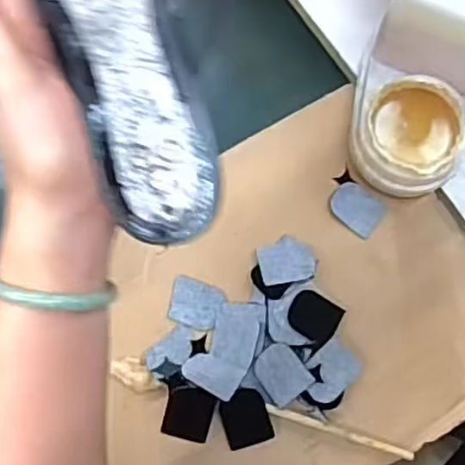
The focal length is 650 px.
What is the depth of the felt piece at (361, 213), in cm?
47.6
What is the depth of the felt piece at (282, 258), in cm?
45.3
